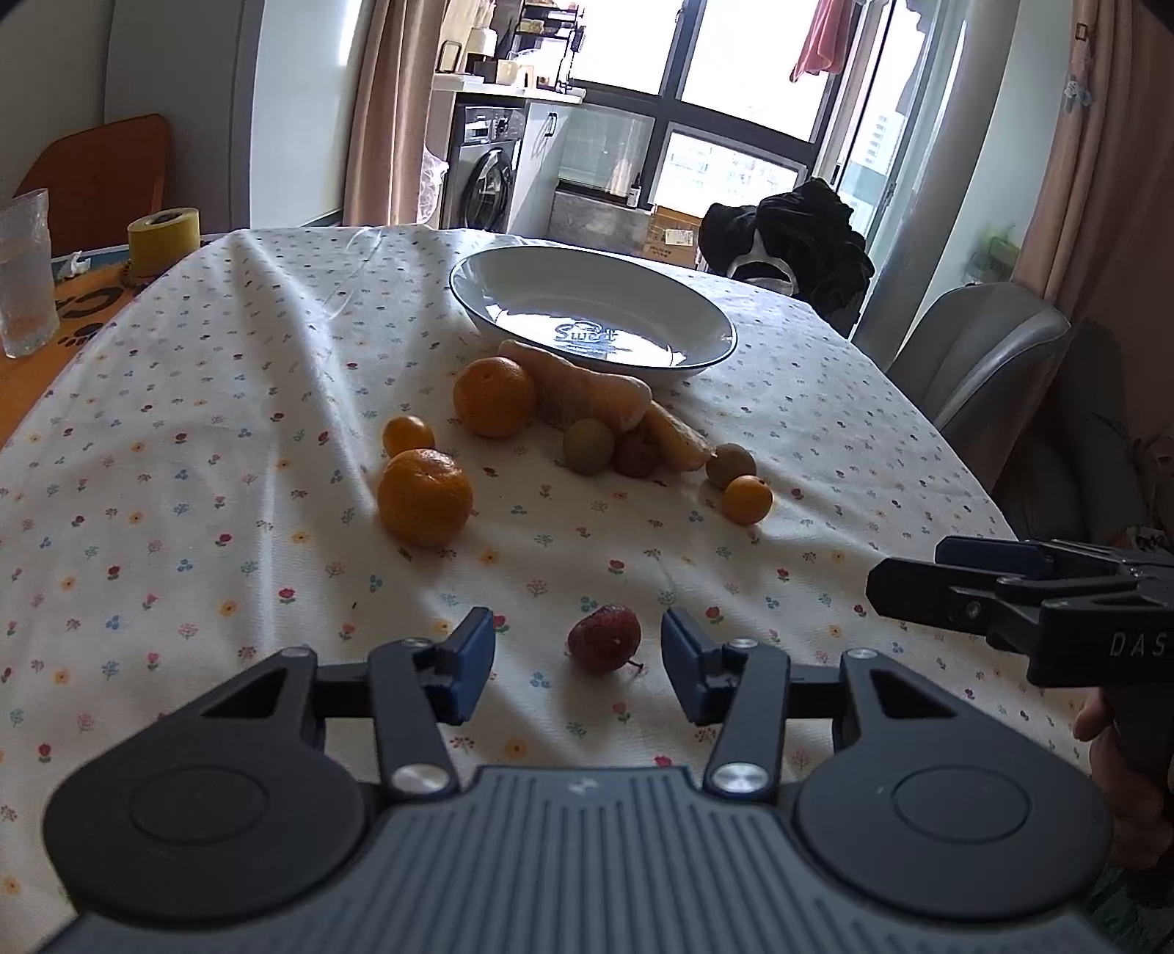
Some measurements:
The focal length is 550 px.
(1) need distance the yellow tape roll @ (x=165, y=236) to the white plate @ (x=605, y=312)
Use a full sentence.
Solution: In the real scene, the yellow tape roll @ (x=165, y=236) and the white plate @ (x=605, y=312) are separated by 17.2 inches, point to point.
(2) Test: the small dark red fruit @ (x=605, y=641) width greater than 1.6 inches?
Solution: nope
